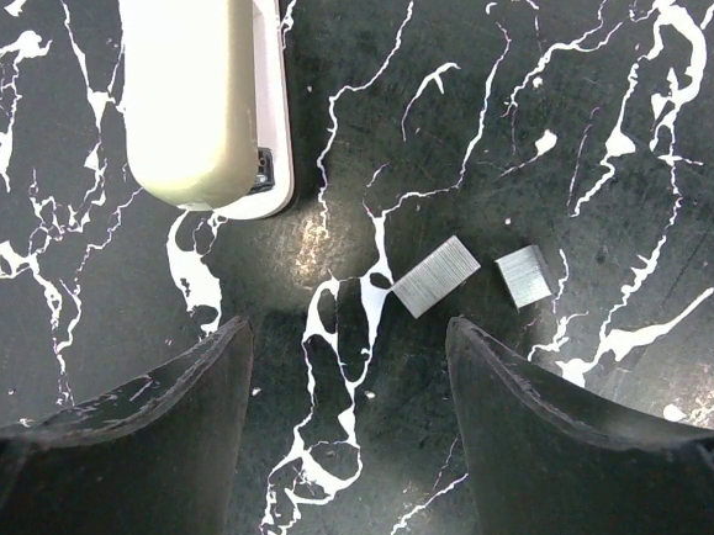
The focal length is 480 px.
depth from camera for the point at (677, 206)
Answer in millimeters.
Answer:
about 141mm
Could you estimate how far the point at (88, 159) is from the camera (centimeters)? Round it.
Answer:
about 17cm
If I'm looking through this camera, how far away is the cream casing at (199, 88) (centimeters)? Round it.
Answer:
about 11cm
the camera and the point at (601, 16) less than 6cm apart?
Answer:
no
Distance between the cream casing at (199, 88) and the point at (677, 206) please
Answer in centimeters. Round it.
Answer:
about 14cm
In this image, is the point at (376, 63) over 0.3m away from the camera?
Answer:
no
